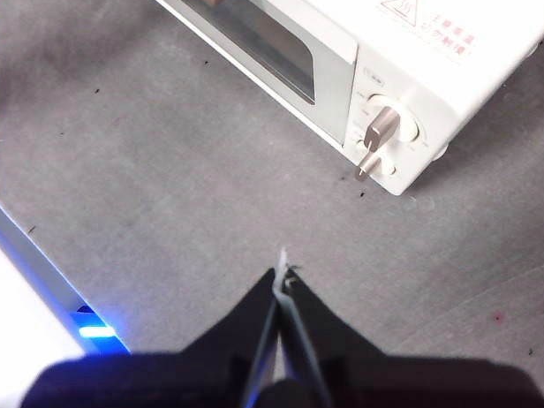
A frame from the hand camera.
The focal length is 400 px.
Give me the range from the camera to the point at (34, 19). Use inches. That's 18.4 inches.
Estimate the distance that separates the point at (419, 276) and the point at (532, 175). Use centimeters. ~14.5 centimeters
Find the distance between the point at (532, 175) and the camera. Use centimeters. Close to 37.1 centimeters.
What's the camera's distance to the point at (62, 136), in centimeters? It's roughly 43.2 centimeters from the lens.
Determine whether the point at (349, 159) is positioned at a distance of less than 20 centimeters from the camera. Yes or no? no
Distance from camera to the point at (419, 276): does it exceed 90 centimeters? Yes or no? no
